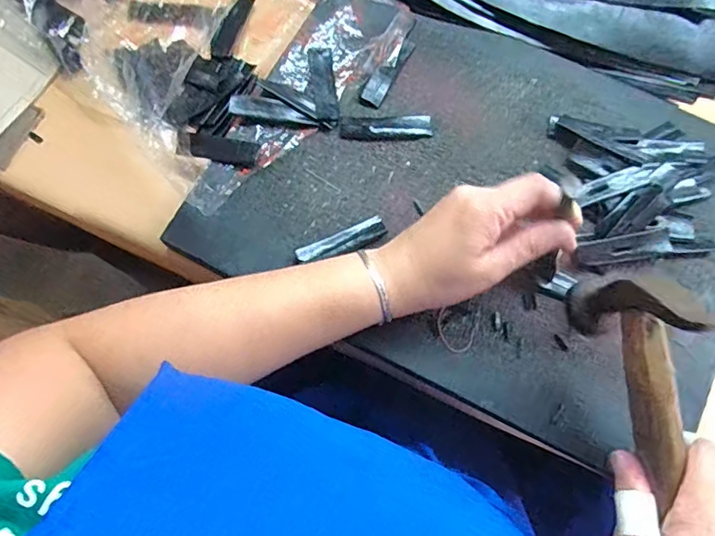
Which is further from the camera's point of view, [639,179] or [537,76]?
[537,76]

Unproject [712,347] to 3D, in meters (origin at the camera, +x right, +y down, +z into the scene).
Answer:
(0.258, 0.058, 0.365)

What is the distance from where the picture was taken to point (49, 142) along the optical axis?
0.42 m

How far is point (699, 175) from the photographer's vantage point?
0.39 metres

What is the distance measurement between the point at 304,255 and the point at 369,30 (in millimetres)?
208

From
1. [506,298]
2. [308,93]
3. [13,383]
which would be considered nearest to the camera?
[13,383]

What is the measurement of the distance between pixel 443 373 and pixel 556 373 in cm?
8.0

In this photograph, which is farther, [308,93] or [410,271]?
[308,93]

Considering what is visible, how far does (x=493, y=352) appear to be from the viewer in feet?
1.18

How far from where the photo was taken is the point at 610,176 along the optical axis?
38.0 centimetres

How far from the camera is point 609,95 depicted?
422mm

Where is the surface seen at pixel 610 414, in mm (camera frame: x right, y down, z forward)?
(172, 100, 341)

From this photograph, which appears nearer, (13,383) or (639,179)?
(13,383)

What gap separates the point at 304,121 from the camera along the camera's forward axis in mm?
402

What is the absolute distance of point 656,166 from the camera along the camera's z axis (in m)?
0.38

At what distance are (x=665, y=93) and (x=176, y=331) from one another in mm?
450

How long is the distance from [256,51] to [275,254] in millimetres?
199

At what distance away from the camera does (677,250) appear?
37.1 cm

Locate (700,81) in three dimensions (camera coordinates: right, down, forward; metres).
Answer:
(0.303, -0.165, 0.444)

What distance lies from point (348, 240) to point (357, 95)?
4.92 inches

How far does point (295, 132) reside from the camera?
40.0 cm

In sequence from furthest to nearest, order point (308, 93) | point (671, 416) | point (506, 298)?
point (308, 93), point (506, 298), point (671, 416)

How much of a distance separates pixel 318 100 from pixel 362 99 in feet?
0.12
